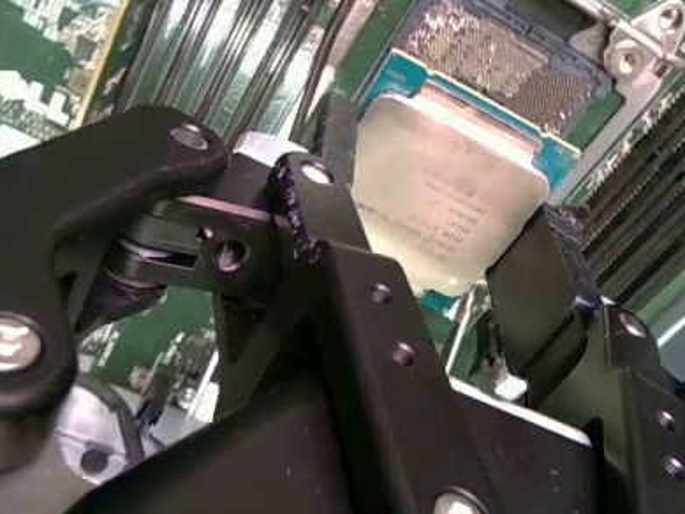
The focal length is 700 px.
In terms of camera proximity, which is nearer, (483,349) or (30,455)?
(30,455)

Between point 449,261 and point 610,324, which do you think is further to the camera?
point 449,261

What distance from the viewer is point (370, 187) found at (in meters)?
0.14

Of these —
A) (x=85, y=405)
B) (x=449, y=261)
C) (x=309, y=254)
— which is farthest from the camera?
(x=85, y=405)

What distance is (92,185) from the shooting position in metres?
0.09

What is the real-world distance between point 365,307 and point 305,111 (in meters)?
0.10

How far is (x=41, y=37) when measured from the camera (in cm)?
16.9

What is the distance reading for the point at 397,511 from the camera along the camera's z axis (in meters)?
0.06

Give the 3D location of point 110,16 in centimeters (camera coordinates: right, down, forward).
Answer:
(-5.5, -5.7, 16.5)

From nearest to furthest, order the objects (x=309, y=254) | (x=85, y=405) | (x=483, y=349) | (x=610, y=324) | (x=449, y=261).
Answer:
(x=309, y=254) → (x=610, y=324) → (x=449, y=261) → (x=483, y=349) → (x=85, y=405)

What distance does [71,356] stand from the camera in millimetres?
66

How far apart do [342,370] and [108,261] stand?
0.133 ft

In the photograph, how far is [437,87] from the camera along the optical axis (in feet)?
0.44

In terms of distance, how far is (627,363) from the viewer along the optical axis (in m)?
0.11

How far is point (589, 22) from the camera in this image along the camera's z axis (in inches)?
6.11

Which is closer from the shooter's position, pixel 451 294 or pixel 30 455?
pixel 30 455

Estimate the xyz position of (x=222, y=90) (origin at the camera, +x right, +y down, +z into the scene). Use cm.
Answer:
(-2.9, -4.1, 17.2)

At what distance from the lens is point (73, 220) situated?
8.0cm

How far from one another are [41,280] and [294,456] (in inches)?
1.19

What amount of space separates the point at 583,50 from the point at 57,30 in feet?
0.41

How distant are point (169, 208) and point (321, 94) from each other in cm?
8.3

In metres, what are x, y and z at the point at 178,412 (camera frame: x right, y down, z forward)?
(-0.056, 0.054, 0.247)

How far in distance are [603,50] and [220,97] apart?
0.09m
